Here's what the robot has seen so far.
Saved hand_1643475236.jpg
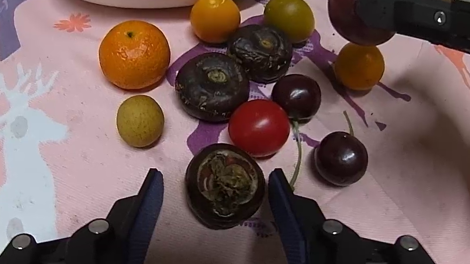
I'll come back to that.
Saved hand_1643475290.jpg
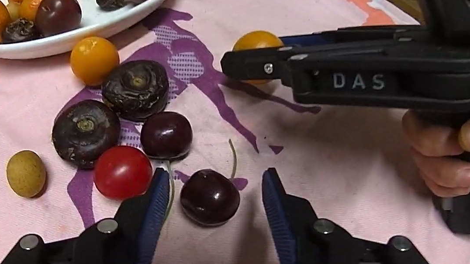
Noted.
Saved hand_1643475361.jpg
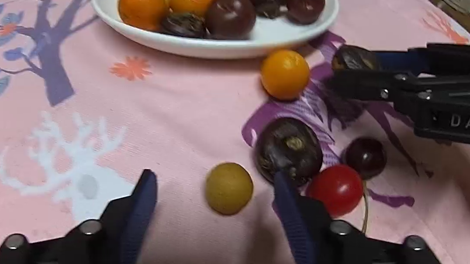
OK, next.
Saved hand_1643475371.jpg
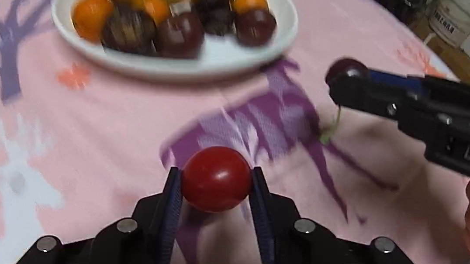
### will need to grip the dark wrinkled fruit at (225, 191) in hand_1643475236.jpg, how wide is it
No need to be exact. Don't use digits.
Thirty-seven millimetres.

